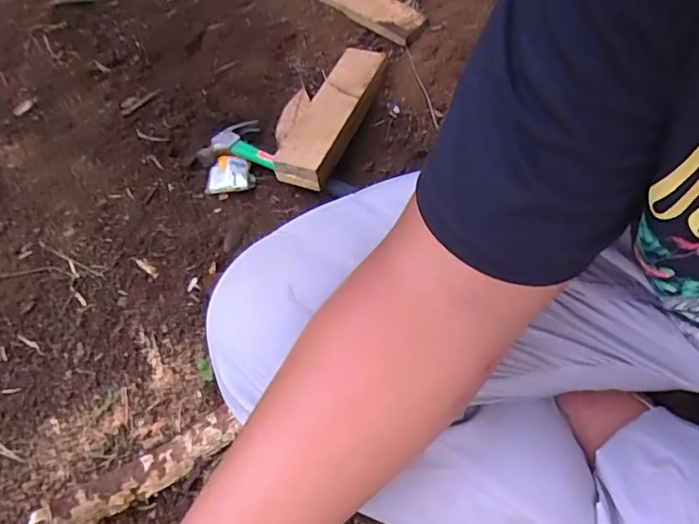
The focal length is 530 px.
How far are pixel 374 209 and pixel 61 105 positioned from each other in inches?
24.27

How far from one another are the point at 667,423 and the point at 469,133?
0.983 feet

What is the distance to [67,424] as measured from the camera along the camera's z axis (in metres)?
0.54

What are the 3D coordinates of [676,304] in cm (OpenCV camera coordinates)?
(17.8, 2.3, 28.2)

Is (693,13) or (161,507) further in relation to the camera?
(161,507)

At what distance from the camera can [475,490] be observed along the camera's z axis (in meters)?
0.35

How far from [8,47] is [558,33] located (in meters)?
0.97

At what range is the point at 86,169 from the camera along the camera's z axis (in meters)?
0.72

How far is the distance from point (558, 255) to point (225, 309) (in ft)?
0.76

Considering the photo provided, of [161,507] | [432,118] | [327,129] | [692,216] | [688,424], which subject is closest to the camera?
[692,216]

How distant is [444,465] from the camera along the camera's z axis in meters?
0.34

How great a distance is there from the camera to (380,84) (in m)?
0.75

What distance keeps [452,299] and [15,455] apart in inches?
18.69

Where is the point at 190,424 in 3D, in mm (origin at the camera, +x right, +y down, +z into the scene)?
(-159, 162, 539)

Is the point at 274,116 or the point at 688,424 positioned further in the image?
the point at 274,116

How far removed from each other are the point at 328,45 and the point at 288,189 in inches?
10.62

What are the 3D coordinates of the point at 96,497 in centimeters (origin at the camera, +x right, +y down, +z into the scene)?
(-21.6, 20.1, 46.4)

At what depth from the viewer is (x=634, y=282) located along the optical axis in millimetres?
371

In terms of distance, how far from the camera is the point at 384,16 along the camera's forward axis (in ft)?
2.70

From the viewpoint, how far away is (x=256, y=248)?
414 millimetres

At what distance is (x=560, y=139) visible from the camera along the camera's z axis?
224mm

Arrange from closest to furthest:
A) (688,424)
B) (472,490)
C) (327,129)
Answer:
(472,490) < (688,424) < (327,129)

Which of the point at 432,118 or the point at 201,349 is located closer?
the point at 201,349
